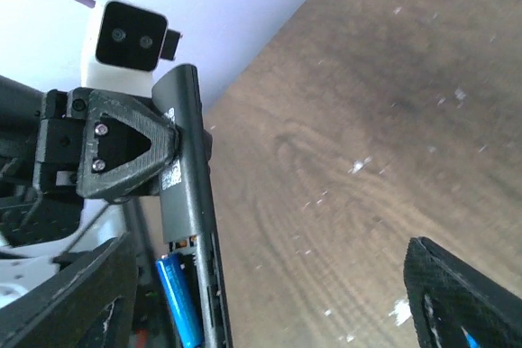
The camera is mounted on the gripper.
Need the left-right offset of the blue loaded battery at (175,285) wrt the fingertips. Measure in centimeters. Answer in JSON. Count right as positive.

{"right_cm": -5.0}

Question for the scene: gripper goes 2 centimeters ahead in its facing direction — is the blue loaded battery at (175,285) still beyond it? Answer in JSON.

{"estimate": true}

